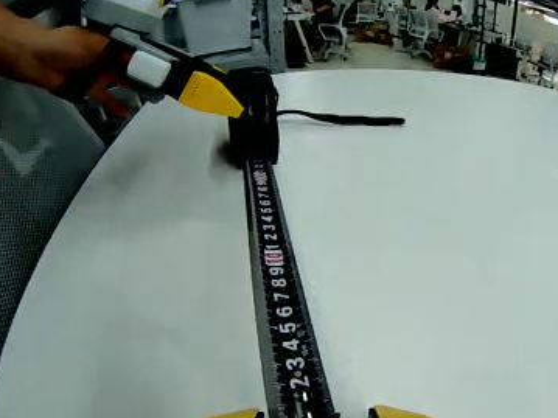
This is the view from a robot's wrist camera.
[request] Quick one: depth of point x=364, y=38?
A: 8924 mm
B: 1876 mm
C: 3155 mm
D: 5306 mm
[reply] D
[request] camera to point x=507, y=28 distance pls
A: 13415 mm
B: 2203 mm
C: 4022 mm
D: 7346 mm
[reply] C
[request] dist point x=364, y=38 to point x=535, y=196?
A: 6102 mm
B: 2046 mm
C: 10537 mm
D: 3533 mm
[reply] A
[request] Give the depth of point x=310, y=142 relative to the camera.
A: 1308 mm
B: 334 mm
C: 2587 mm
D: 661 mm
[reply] B
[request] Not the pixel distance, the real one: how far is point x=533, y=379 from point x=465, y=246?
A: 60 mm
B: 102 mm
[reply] B
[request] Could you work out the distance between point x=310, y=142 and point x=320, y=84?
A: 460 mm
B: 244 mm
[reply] B
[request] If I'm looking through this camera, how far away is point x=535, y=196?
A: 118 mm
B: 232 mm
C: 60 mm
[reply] B
